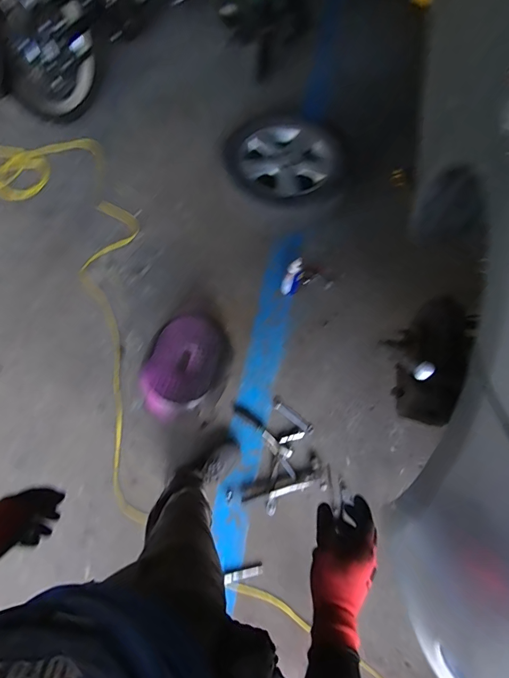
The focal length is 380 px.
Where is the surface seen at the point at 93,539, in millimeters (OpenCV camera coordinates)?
(-501, 626, 1177)

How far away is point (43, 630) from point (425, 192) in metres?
0.99

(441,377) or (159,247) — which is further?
(159,247)

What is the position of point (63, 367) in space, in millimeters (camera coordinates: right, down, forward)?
(-701, 105, 1384)

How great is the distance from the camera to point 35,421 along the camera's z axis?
130.7 cm

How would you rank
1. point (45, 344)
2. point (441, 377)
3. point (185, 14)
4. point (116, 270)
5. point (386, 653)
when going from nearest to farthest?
point (441, 377) < point (386, 653) < point (45, 344) < point (116, 270) < point (185, 14)

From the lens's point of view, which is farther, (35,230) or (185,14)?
(185,14)

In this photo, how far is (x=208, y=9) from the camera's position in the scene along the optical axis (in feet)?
5.99

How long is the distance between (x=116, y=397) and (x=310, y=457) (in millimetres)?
713

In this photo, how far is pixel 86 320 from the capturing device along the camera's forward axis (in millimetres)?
1470

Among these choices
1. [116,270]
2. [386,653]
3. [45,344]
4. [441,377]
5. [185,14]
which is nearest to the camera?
[441,377]

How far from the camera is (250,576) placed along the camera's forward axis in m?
1.14

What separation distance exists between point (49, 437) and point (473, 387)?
1312 millimetres

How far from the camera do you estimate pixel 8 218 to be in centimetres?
167.5

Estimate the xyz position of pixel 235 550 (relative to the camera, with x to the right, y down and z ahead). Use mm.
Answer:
(-59, 654, 1168)

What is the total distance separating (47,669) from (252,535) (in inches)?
39.95

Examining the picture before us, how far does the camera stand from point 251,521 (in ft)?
3.94

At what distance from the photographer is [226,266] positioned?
1545 mm

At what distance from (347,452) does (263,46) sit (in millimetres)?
1811

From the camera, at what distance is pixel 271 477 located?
4.123 feet

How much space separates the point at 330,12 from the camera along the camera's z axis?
1.96 m

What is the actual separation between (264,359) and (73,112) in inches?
61.41

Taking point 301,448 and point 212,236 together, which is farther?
point 212,236
